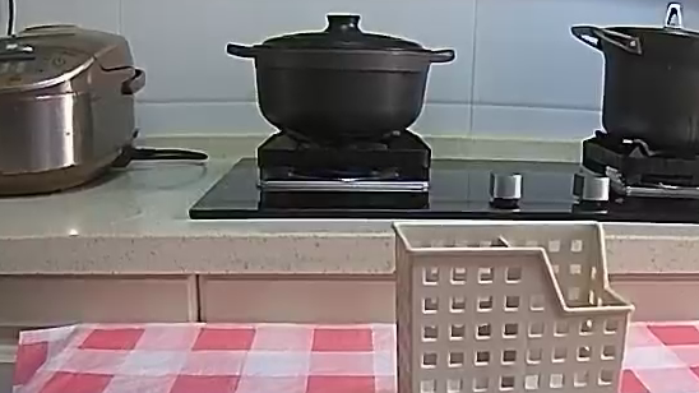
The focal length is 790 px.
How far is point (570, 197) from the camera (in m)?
0.950
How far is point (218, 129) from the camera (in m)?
1.282
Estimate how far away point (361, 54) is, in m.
0.922
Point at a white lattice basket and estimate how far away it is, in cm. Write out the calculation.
Position in the image: (512, 327)
Opposite edges: (397, 344), (625, 344)
Span in the image = 625 − 397 = 228 px
Physical span ≈ 14.9 cm
Distance from the camera = focal length × physical span ÷ span in the image = 790 × 14.9 ÷ 228 = 51.6 cm
